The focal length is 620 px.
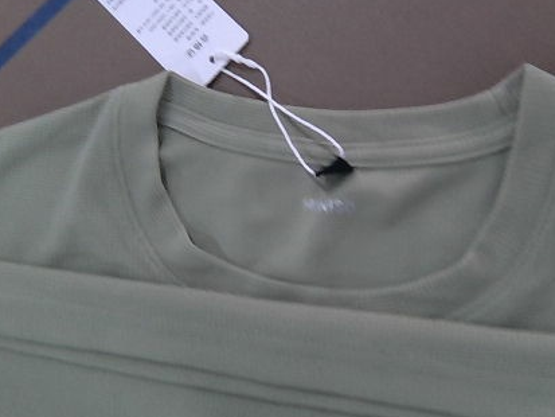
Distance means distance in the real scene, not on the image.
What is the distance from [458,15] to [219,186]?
134mm

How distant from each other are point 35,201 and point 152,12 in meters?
0.11

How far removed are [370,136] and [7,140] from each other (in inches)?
7.19

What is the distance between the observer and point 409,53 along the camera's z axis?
27.6 cm

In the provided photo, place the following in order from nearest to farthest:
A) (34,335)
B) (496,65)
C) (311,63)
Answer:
(496,65)
(311,63)
(34,335)

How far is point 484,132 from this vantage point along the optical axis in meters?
0.26

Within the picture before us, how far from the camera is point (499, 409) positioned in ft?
0.83

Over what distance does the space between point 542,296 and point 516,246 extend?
2.3 centimetres

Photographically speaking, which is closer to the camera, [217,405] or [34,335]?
[217,405]

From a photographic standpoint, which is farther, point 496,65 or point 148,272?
point 148,272

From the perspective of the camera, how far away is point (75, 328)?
0.30 m

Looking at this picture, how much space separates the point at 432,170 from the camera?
26.9 cm

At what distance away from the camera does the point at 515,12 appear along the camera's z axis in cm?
26.5

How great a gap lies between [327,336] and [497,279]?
3.05 inches

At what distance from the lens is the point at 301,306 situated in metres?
0.28

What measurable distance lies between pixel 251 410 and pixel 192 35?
0.582 feet

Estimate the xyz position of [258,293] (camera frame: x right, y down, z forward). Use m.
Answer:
(-0.008, 0.039, 0.286)

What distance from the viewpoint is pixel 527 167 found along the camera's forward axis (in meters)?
0.26

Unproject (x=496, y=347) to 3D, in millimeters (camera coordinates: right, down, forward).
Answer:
(91, 58, 256)

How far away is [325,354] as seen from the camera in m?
0.28

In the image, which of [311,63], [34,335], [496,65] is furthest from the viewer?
[34,335]

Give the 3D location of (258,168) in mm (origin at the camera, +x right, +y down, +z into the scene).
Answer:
(-9, -18, 289)
